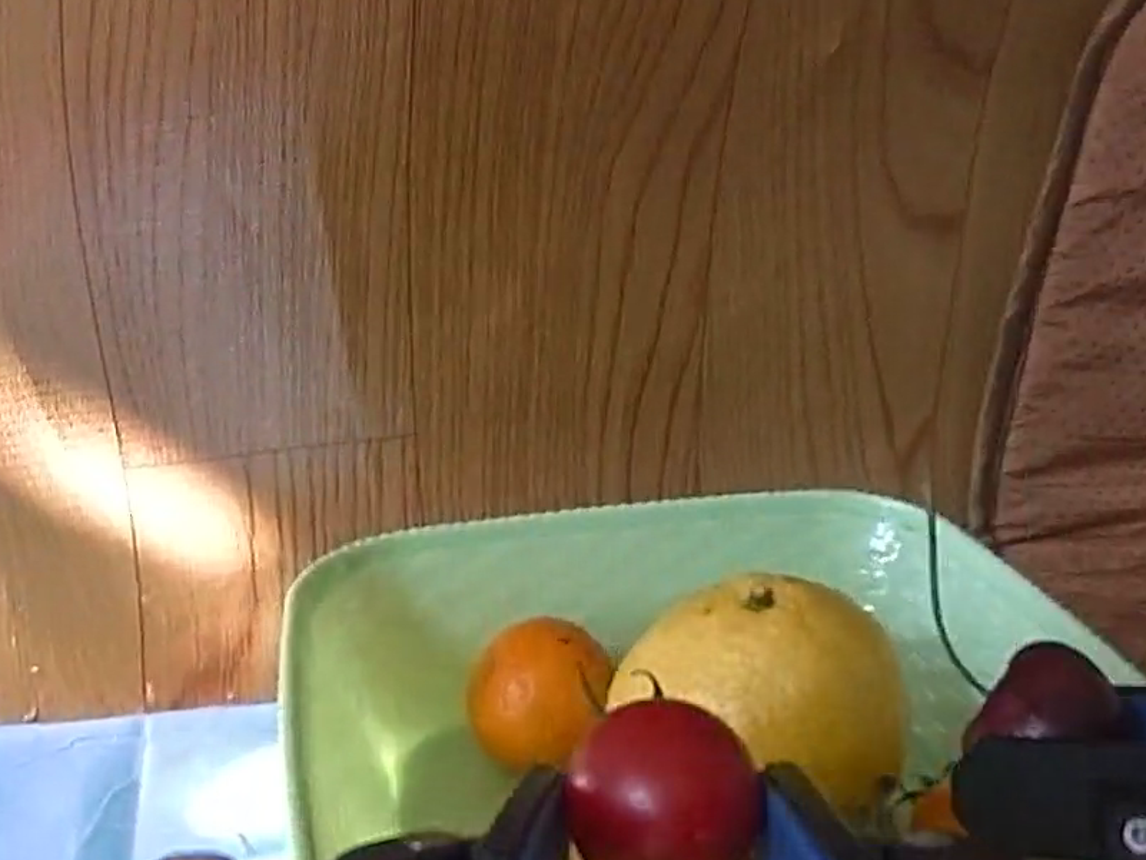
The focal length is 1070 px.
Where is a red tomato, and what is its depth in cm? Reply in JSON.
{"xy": [663, 796], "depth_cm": 13.9}
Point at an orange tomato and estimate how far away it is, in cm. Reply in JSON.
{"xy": [544, 680], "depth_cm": 24.2}
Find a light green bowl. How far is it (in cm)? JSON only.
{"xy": [392, 621], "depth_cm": 26.0}
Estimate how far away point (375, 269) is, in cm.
28.2
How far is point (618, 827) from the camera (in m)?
0.14
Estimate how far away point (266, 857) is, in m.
0.22
